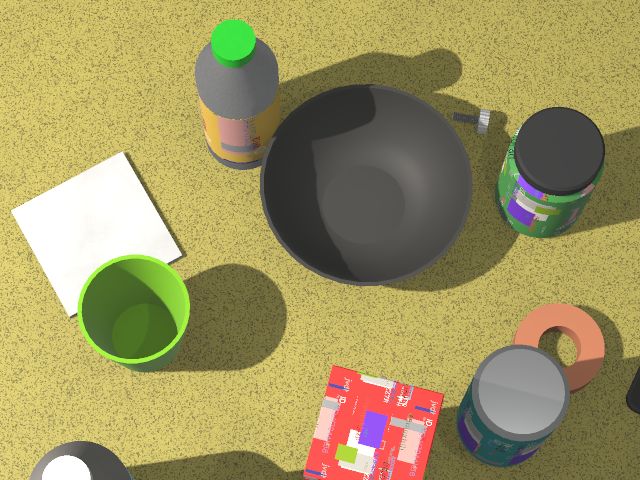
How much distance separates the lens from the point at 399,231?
1228 millimetres

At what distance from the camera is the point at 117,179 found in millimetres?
1237

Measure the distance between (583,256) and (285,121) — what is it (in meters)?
0.251

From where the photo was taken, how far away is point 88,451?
103.5cm

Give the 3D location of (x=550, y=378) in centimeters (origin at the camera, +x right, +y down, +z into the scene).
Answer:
(15.5, 9.3, 107.7)

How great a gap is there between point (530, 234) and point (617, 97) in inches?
5.47

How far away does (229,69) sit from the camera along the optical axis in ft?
3.595

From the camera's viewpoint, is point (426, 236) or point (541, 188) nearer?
point (541, 188)

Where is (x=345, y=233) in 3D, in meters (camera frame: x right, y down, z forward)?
(0.020, -0.005, 1.228)

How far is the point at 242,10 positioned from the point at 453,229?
10.11 inches

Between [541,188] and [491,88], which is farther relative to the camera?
[491,88]

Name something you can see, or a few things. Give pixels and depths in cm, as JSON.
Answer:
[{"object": "can", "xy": [512, 405], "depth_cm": 107.1}, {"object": "bolt", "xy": [475, 119], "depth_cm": 124.7}]

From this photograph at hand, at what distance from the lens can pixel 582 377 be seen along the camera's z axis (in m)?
1.182

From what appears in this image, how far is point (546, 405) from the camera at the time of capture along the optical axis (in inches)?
42.18

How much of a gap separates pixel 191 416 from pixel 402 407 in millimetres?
261

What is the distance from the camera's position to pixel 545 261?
1.227 metres

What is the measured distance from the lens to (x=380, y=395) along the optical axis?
978mm
